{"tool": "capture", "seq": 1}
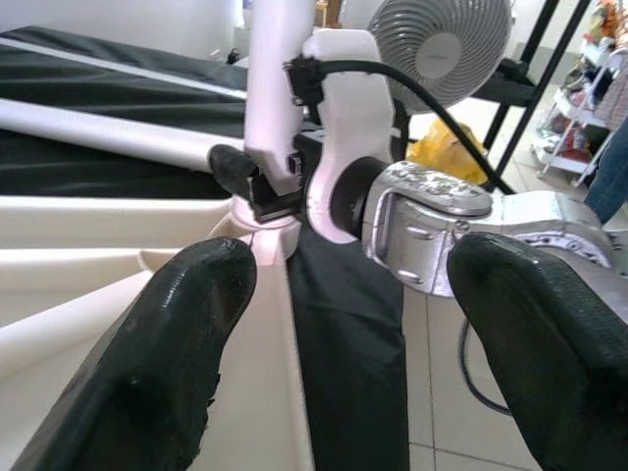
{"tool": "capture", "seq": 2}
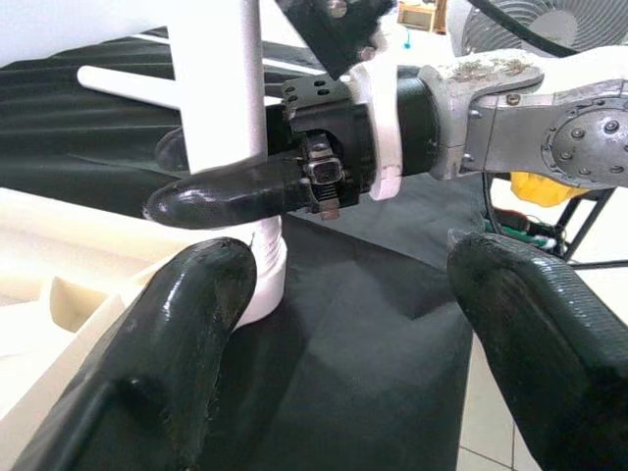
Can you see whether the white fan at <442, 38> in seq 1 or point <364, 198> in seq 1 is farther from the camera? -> white fan at <442, 38> in seq 1
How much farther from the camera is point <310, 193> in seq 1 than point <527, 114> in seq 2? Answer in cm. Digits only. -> 8.5
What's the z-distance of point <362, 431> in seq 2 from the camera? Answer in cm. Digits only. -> 21.8
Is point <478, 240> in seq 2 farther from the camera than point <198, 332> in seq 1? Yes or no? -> yes
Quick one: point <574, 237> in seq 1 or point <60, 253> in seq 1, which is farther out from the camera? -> point <60, 253> in seq 1
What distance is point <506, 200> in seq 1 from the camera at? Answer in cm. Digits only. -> 21.7
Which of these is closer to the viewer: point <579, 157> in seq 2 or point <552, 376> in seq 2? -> point <552, 376> in seq 2
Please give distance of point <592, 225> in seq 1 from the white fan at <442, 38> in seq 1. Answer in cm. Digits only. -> 44.5
